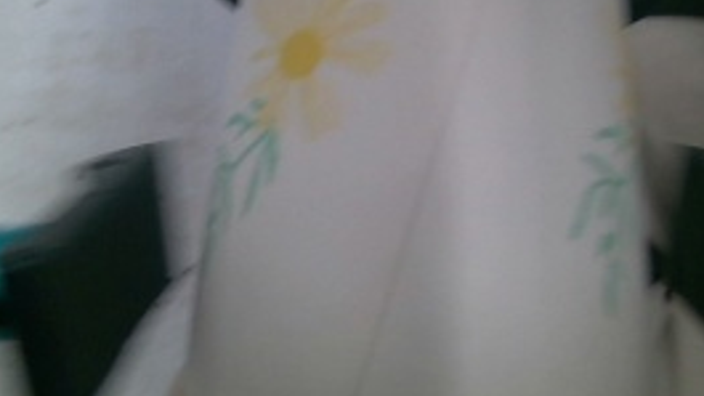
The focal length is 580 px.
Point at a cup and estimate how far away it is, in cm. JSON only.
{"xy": [413, 179], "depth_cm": 5.4}
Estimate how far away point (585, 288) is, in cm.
6.3
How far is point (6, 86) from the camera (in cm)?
20.2
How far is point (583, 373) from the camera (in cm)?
6.2
